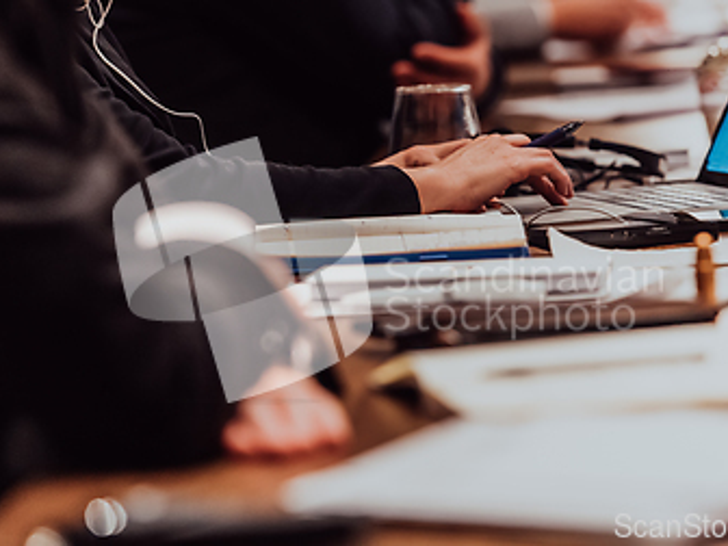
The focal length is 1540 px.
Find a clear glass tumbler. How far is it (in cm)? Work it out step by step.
Position in the image: (432, 115)
Endpoints: (391, 124), (475, 107)
Apparent span = √((475 - 391)² + (124 - 107)²) = 86 px
Real span ≈ 9.3 cm
Depth = focal length · real span / apparent span = 1540 · 9.3 / 86 = 166.5 cm
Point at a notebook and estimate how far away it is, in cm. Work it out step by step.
Position in the image: (393, 239)
Endpoints: (256, 243), (525, 235)
Apparent span = √((525 - 256)² + (243 - 235)²) = 269 px
Real span ≈ 22.0 cm
Depth = focal length · real span / apparent span = 1540 · 22.0 / 269 = 125.9 cm
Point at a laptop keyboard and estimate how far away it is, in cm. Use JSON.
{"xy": [677, 198], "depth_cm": 155.3}
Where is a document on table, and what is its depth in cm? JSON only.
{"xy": [625, 373], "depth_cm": 97.8}
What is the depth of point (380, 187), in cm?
150.4
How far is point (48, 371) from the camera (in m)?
0.96
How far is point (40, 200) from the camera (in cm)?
94.3
